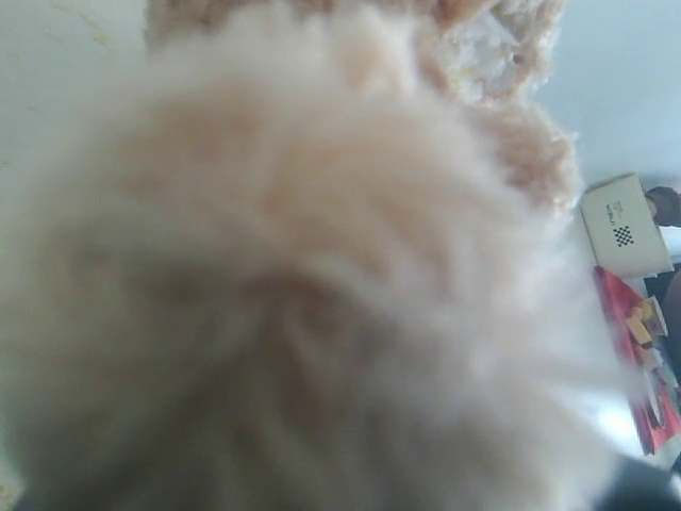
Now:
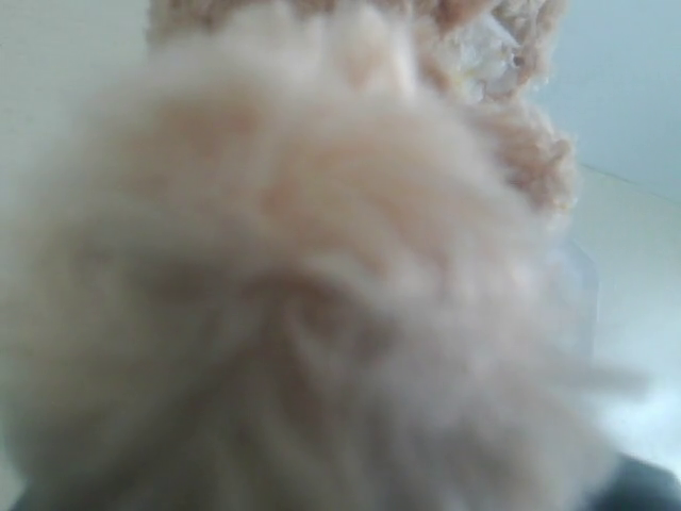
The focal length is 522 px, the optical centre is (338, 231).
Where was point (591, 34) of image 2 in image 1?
out of view
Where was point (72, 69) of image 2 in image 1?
out of view
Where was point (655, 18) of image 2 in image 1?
out of view
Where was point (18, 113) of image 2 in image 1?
out of view
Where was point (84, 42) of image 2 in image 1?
out of view
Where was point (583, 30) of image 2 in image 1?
out of view
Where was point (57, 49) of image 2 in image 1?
out of view
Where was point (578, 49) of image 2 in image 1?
out of view
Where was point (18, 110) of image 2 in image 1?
out of view
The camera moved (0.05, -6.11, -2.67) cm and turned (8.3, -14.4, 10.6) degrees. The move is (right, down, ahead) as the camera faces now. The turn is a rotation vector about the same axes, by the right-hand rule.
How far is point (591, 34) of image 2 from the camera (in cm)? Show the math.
Match in image 1: out of view, so can't triangulate
Estimated depth ≈ 60.2 cm
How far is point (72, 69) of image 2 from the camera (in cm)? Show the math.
Match in image 1: out of view, so can't triangulate
Estimated depth ≈ 36.3 cm
